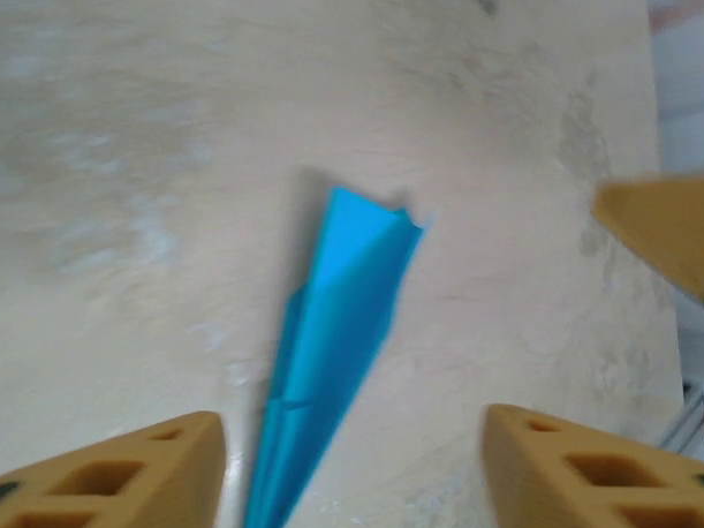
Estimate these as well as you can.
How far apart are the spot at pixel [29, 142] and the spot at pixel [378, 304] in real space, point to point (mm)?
162 millimeters
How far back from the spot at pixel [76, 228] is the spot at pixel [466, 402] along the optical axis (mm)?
135 millimeters
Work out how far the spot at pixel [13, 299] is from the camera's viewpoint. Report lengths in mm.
148 millimeters
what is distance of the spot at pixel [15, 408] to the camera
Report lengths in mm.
148 millimeters
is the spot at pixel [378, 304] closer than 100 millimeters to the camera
No
